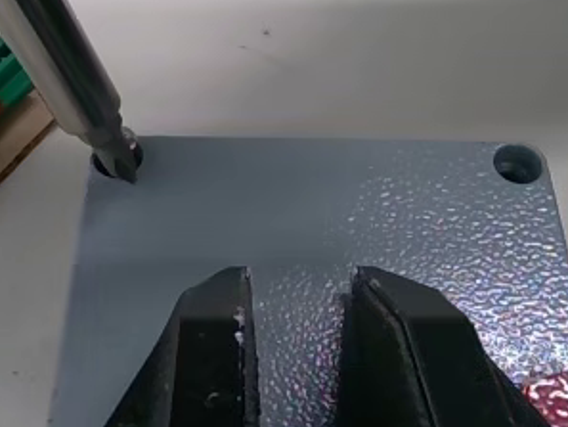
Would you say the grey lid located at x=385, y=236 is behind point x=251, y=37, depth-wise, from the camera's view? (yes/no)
no

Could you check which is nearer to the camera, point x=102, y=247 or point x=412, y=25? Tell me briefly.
Should be point x=102, y=247.

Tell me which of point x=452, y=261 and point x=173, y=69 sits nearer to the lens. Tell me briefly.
The closer one is point x=452, y=261.

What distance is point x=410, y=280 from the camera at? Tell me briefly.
Maybe 3.9in.

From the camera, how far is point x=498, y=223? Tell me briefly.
Somewhere near 4.4in.

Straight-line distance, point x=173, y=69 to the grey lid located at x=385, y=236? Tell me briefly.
My estimate is 4.2in.

